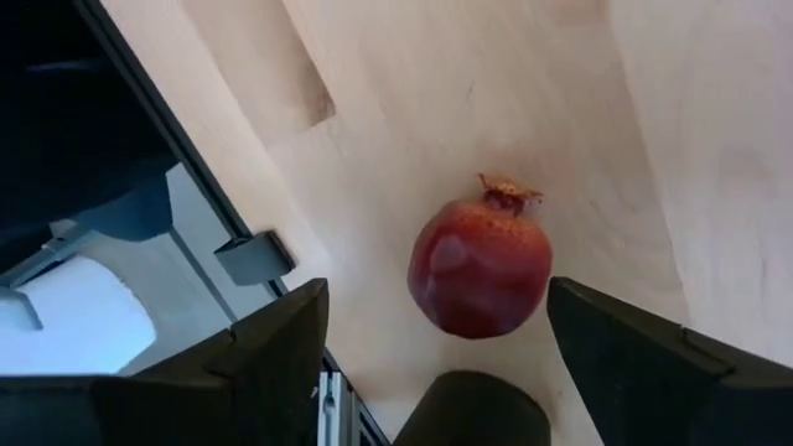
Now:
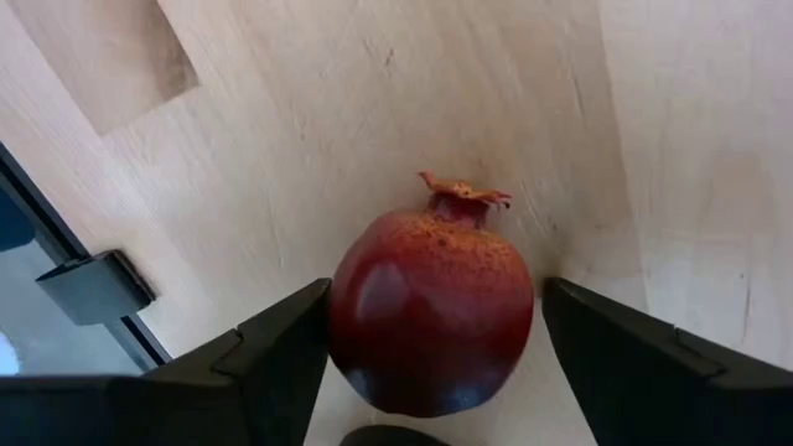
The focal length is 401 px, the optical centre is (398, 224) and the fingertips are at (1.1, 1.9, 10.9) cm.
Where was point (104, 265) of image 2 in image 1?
[262, 242]
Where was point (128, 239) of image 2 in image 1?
[279, 223]
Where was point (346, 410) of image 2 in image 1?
[436, 356]
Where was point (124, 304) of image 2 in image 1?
[272, 270]
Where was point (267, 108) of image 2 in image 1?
[382, 128]
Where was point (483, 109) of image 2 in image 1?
[537, 125]
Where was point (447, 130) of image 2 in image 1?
[511, 140]
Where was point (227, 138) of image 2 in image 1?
[353, 149]
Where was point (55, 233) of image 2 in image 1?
[227, 218]
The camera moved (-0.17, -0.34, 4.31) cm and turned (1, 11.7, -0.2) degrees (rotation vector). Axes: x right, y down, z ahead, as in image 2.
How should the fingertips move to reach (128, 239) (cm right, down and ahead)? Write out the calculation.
In image 1: (279, 223)
Lens distortion: small
With the camera's turn undone = (279, 223) rotated by (-1, -11.7, 0.2) degrees = (183, 230)
Disparity in x = 183 − 128 = 55 px
Pixels from centre = 183 − 398 = -215 px
Depth = (focal length × move right − pixels from centre × move ahead) ÷ disparity = (401 × (-0.17) − (-215) × 4.31) ÷ 55 = (-68.17 − (-926.65)) ÷ 55 = 858.48 ÷ 55 = 15.6 cm
Right of the camera = (x − centre x) × depth ÷ focal length = (128 − 398) × 15.6 ÷ 401 = -10.5 cm
Down from the camera = (y − centre y) × depth ÷ focal length = (239 − 224) × 15.6 ÷ 401 = 0.6 cm
From the fingertips = (right, down, depth) − fingertips = (-10.5, 0.6, 15.6) − (1.1, 1.9, 10.9) = (-11.6, -1.3, 4.7) cm
Between the fingers? no
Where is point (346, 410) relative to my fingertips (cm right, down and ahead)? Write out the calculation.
In image 1: (436, 356)
Lens distortion: small
With the camera's turn undone = (436, 356) rotated by (-1, -11.7, 0.2) degrees = (353, 364)
Disparity in y = 364 − 410 = -46 px
Pixels from centre = 364 − 224 = 140 px
Depth = (focal length × move down − pixels from centre × move ahead) ÷ disparity = (401 × (-0.34) − 140 × 4.31) ÷ (-46) = (-136.34 − 603.4) ÷ (-46) = -739.74 ÷ (-46) = 16.1 cm
Right of the camera = (x − centre x) × depth ÷ focal length = (346 − 398) × 16.1 ÷ 401 = -2.1 cm
Down from the camera = (y − centre y) × depth ÷ focal length = (410 − 224) × 16.1 ÷ 401 = 7.5 cm
From the fingertips = (right, down, depth) − fingertips = (-2.1, 7.5, 16.1) − (1.1, 1.9, 10.9) = (-3.2, 5.6, 5.2) cm
Between the fingers? no
